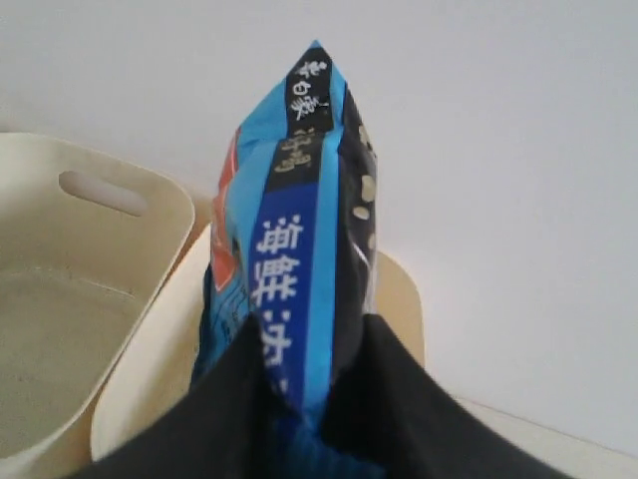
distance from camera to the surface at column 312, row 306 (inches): 3.5
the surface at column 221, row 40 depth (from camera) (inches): 13.3
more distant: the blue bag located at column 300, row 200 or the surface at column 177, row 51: surface at column 177, row 51
